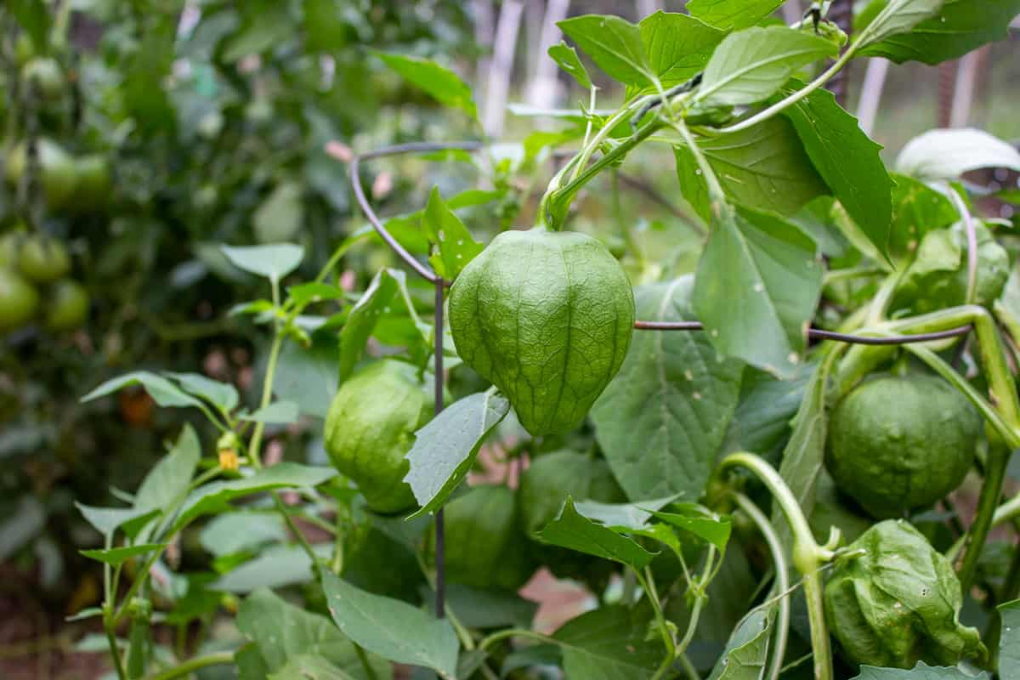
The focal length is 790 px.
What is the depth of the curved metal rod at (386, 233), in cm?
46.4
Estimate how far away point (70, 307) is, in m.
1.15
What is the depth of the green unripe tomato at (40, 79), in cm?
113.0
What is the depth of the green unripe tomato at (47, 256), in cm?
110.5
